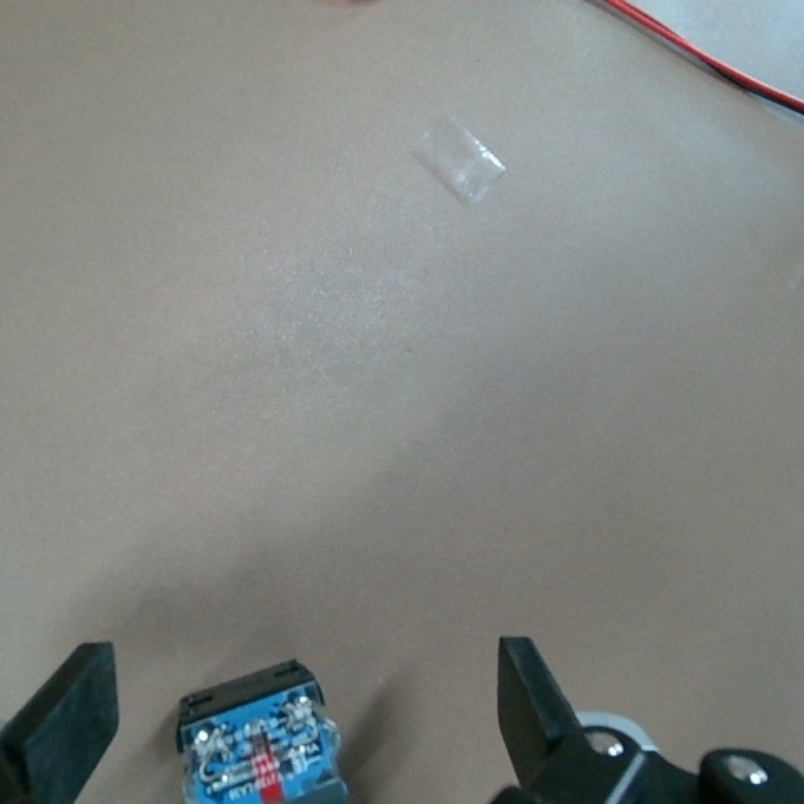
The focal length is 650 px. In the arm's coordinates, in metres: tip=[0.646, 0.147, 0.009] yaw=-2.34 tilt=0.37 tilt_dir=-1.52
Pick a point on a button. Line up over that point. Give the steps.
Button: at (260, 754)
Going straight down, the gripper lands at: (297, 641)
Error right in the picture ≈ -0.014 m
Error up in the picture ≈ -0.020 m
Picture right, in the arm's axes = (cos(yaw), sin(yaw)) = (cos(-2.34), sin(-2.34)) = (-0.696, -0.718)
Picture up, in the arm's axes = (-sin(yaw), cos(yaw)) = (0.718, -0.696)
Move = error right × picture right + error up × picture up = -0.014 × (-0.696, -0.718) + (-0.020) × (0.718, -0.696) = (-0.005, 0.024) m
Goal = tip + move = (0.646, 0.147) + (-0.005, 0.024) = (0.641, 0.171) m
Length of the move = √((-0.005)² + 0.024²) = 0.025 m
Lined up before moving (within 0.02 m)? 0.025 ≥ 0.02, so no
